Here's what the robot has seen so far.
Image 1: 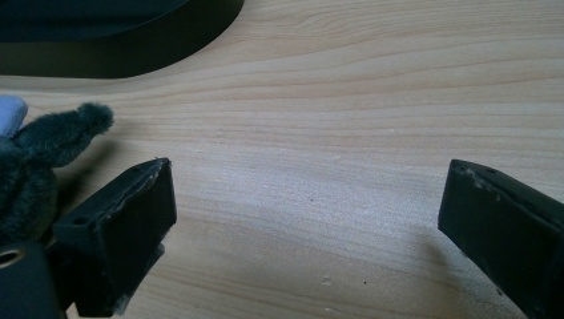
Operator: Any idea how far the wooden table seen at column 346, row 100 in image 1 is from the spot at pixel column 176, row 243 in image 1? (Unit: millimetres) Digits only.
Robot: 103
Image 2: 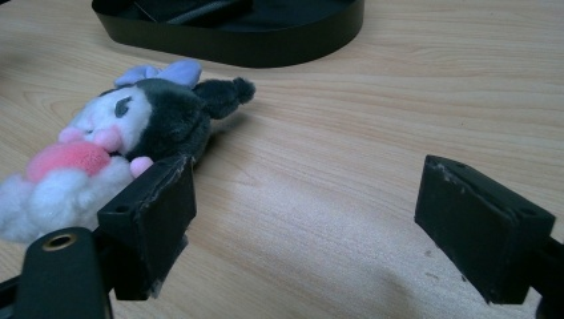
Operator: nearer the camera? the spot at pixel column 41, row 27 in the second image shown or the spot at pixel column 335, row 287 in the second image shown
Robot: spot at pixel column 335, row 287 in the second image shown
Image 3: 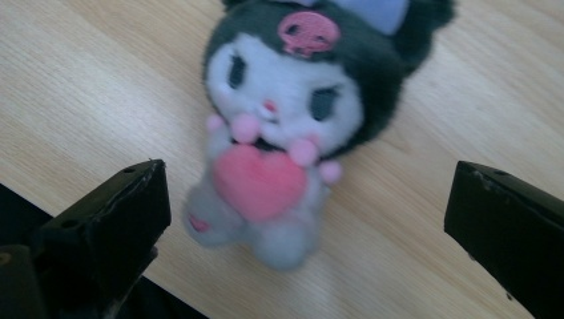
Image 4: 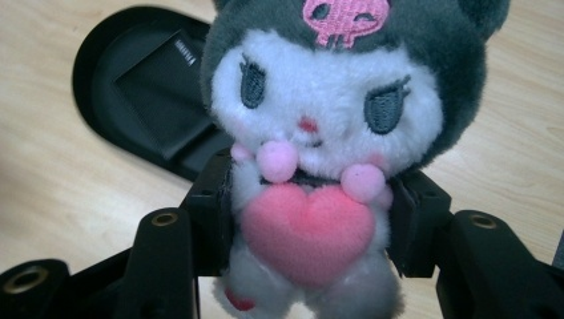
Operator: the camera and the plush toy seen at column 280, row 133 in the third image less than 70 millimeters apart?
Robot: No.
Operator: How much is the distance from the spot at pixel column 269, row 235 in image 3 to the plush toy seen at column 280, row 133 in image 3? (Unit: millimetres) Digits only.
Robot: 34
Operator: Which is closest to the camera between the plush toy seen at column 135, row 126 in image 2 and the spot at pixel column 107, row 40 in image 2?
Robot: plush toy seen at column 135, row 126 in image 2
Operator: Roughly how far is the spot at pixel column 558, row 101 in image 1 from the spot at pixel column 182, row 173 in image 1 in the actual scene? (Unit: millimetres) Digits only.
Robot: 170
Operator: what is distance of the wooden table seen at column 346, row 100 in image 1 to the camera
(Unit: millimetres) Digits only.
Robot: 145
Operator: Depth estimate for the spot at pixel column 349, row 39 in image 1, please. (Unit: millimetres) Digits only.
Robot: 171
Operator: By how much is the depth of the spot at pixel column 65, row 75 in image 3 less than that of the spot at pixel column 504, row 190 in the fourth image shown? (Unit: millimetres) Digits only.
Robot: 157
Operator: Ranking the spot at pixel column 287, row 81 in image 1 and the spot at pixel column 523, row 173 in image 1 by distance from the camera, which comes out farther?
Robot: spot at pixel column 287, row 81 in image 1
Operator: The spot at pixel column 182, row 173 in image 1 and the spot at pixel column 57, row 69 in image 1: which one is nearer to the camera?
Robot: spot at pixel column 182, row 173 in image 1
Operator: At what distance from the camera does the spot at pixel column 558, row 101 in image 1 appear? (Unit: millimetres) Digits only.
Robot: 124
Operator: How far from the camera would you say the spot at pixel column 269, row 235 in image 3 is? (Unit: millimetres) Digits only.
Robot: 94
